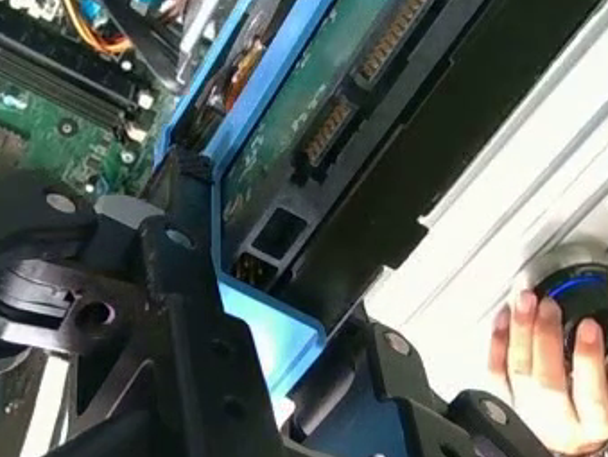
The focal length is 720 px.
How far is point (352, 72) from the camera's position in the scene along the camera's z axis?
118mm

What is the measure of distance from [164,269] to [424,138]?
47 mm

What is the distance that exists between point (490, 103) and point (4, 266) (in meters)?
0.08

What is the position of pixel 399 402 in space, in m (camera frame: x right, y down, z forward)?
(0.014, 0.025, 0.106)

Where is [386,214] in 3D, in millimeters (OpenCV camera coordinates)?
(14, -2, 125)

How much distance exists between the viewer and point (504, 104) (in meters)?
0.12

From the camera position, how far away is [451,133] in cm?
12.0

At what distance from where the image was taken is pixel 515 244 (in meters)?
0.50

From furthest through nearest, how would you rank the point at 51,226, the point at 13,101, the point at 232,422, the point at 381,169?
the point at 13,101 > the point at 381,169 > the point at 51,226 > the point at 232,422

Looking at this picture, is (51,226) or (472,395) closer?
(51,226)

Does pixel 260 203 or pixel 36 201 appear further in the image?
pixel 260 203

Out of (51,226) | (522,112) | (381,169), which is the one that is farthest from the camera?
(522,112)

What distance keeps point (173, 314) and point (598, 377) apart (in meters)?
0.43

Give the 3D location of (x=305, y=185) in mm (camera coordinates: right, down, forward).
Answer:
(0, -7, 124)

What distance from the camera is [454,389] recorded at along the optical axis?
0.57m

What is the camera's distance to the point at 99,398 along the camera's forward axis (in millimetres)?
98

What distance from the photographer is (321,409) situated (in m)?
0.13

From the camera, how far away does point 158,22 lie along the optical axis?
32.3 centimetres

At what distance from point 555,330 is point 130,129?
11.63 inches

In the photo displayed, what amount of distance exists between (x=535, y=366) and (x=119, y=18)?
1.108 feet

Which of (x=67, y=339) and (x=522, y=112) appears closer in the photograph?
(x=67, y=339)

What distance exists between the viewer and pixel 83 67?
0.37 m

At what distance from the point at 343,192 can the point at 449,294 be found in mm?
407
